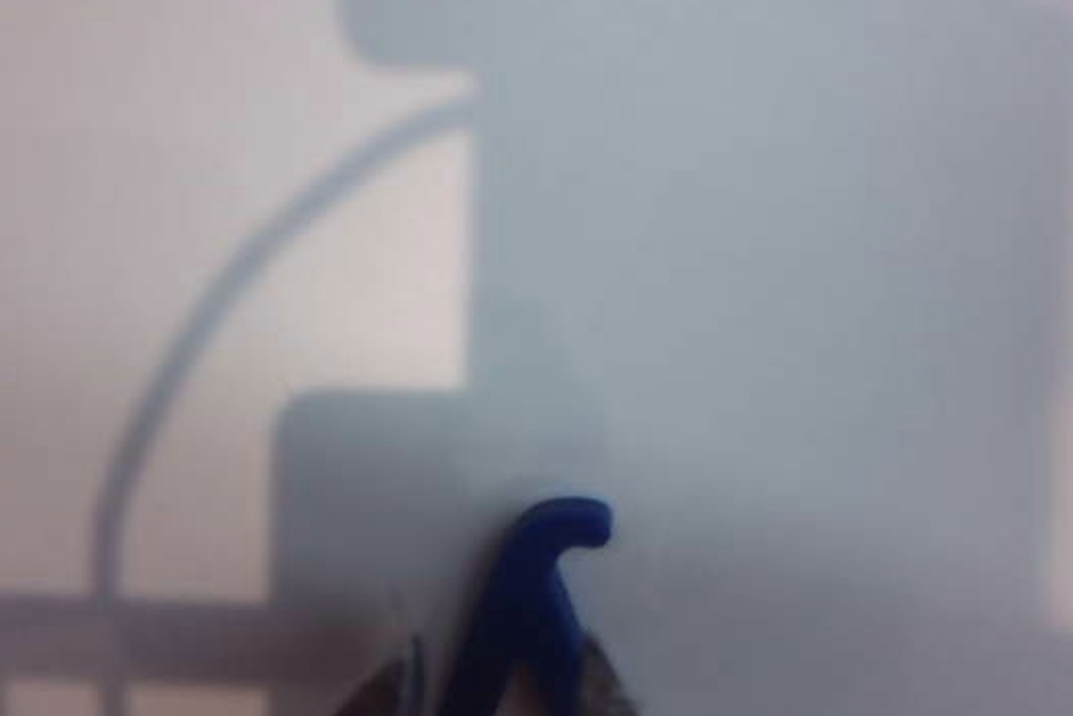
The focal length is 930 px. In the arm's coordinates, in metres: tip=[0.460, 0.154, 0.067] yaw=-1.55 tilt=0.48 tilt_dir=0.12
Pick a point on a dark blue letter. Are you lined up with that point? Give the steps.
Dark blue letter: pixel (525, 617)
Where the gripper would land: (526, 569)
Offset right in the image ≈ 0.000 m
Offset up in the image ≈ -0.006 m
Image right, in the arm's axes = (cos(yaw), sin(yaw)) = (cos(-1.55), sin(-1.55)) = (0.021, -1.000)
Image up, in the arm's axes = (-sin(yaw), cos(yaw)) = (1.000, 0.021)
Move = offset right · image right + offset up · image up = 0.000 · (0.021, -1.000) + (-0.006) · (1.000, 0.021) = (-0.006, 0.000) m
New position = tip + move = (0.460, 0.154) + (-0.006, 0.000) = (0.454, 0.154) m
Distance to move = √((-0.006)² + 0.000²) = 0.006 m
Lined up (within 0.02 m)? 0.006 < 0.02, so yes
